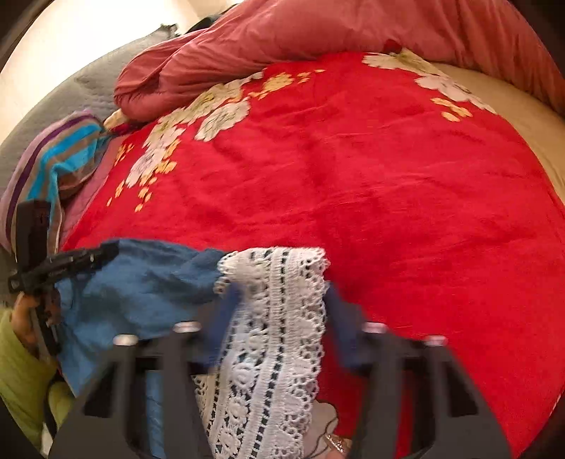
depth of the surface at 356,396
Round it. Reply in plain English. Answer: It's roughly 0.08 m from the lens.
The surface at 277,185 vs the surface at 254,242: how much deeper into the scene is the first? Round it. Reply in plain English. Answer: Approximately 0.03 m.
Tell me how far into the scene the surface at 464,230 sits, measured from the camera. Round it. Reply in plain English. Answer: 0.09 m, roughly.
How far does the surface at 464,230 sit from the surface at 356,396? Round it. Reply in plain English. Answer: Just about 0.11 m.
